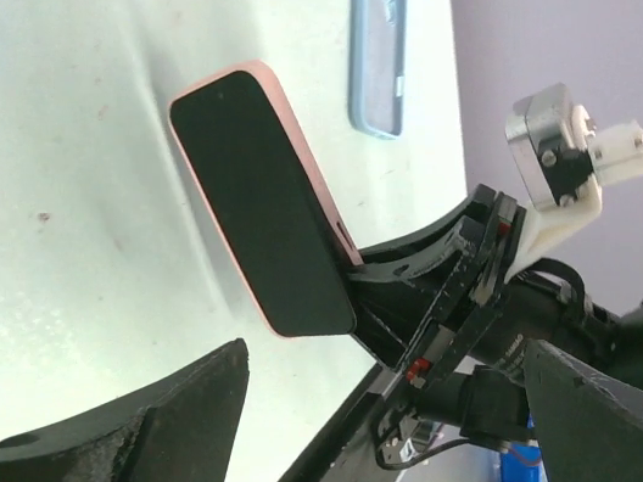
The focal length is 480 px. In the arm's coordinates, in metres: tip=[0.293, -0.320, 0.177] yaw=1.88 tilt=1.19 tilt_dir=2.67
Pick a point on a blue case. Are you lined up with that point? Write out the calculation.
Blue case: pixel (376, 83)
Spot straight below the gripper: (85, 305)
Offset right in the image ≈ 0.271 m
Offset up in the image ≈ 0.162 m
Image right, in the arm's axes = (cos(yaw), sin(yaw)) = (cos(1.88), sin(1.88)) = (-0.304, 0.953)
Image up, in the arm's axes = (-sin(yaw), cos(yaw)) = (-0.953, -0.304)
Move = offset right · image right + offset up · image up = 0.271 · (-0.304, 0.953) + 0.162 · (-0.953, -0.304) = (-0.237, 0.209) m
New position = tip + move = (0.293, -0.320) + (-0.237, 0.209) = (0.056, -0.111) m
Distance to move = √((-0.237)² + 0.209²) = 0.316 m
Lined up (within 0.02 m)? 0.316 ≥ 0.02, so no
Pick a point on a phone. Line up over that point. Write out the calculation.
Phone: pixel (235, 125)
Spot straight below the gripper: (85, 305)
Offset right in the image ≈ 0.052 m
Offset up in the image ≈ 0.086 m
Image right, in the arm's axes = (cos(yaw), sin(yaw)) = (cos(1.88), sin(1.88)) = (-0.304, 0.953)
Image up, in the arm's axes = (-sin(yaw), cos(yaw)) = (-0.953, -0.304)
Move = offset right · image right + offset up · image up = 0.052 · (-0.304, 0.953) + 0.086 · (-0.953, -0.304) = (-0.098, 0.023) m
New position = tip + move = (0.293, -0.320) + (-0.098, 0.023) = (0.195, -0.297) m
Distance to move = √((-0.098)² + 0.023²) = 0.101 m
Lined up already (within 0.02 m)? 0.101 ≥ 0.02, so no
